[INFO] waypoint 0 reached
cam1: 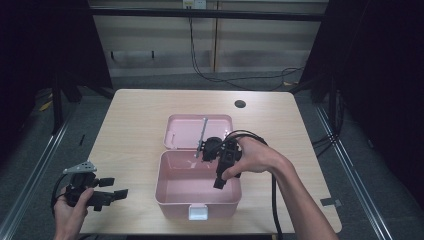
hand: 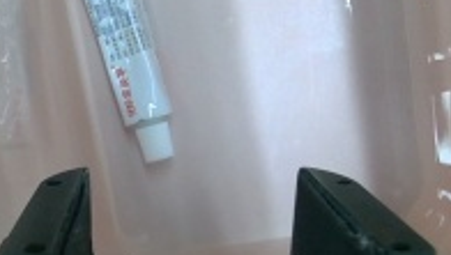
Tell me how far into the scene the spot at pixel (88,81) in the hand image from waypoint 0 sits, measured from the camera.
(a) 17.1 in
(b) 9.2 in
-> (b)
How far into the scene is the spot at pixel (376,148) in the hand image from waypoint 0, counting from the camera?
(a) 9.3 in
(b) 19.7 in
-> (a)
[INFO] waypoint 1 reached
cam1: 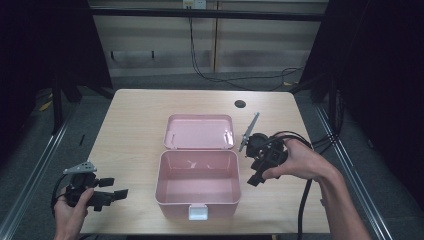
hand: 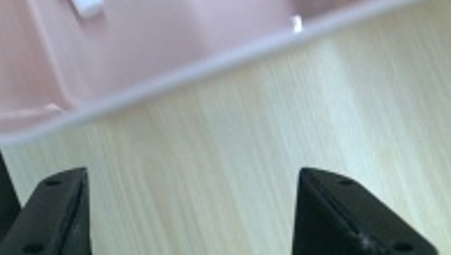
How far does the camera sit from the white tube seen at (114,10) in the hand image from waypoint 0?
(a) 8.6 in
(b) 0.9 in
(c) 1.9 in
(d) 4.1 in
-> (a)
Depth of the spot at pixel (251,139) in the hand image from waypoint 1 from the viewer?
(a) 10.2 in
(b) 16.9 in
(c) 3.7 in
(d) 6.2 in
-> (a)
